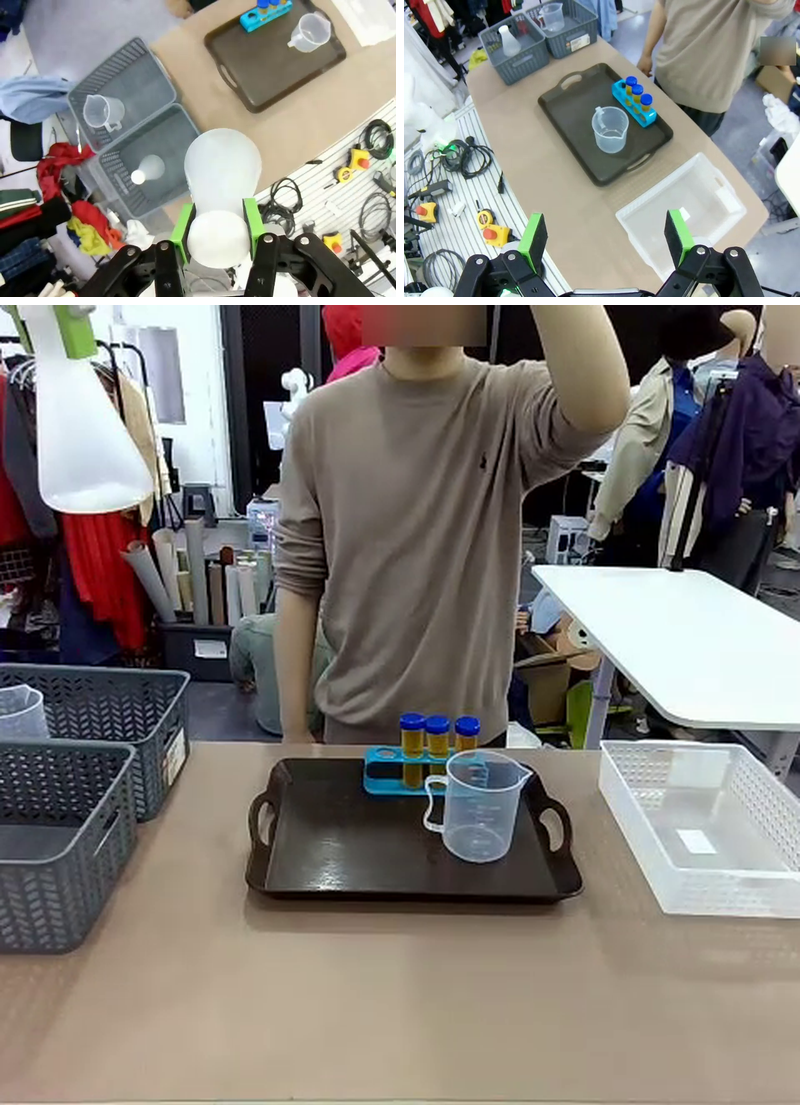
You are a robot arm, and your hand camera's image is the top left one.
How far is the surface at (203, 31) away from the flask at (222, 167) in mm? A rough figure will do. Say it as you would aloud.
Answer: six hundred seven millimetres
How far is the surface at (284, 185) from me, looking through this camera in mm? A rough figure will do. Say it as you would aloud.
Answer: eight hundred twenty-one millimetres
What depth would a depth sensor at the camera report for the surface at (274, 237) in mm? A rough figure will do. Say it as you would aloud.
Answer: one hundred six millimetres
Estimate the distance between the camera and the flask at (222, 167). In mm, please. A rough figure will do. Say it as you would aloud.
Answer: one hundred eighty-three millimetres
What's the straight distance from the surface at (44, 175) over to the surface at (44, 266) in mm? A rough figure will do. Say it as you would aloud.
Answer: eight hundred eight millimetres
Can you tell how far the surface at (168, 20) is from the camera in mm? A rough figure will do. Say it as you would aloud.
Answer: one thousand five hundred four millimetres
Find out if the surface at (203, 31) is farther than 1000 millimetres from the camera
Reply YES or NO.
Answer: NO
